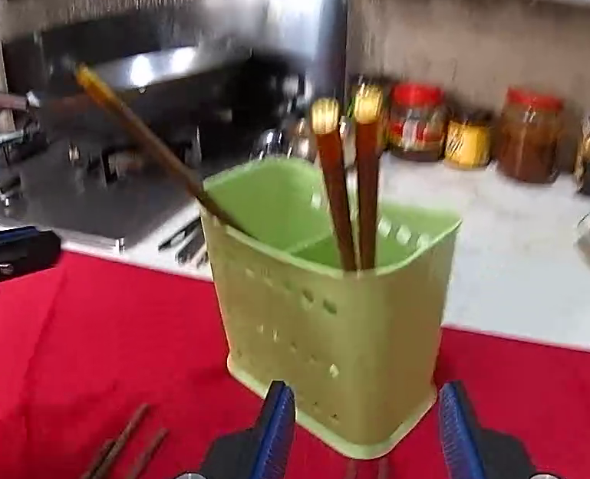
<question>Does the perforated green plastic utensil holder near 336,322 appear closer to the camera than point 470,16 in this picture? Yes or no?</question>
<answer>yes</answer>
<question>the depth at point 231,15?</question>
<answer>75.9 centimetres</answer>
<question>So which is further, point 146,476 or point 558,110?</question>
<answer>point 558,110</answer>
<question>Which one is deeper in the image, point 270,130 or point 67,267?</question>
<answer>point 270,130</answer>
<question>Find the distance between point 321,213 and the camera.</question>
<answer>31.4 centimetres</answer>
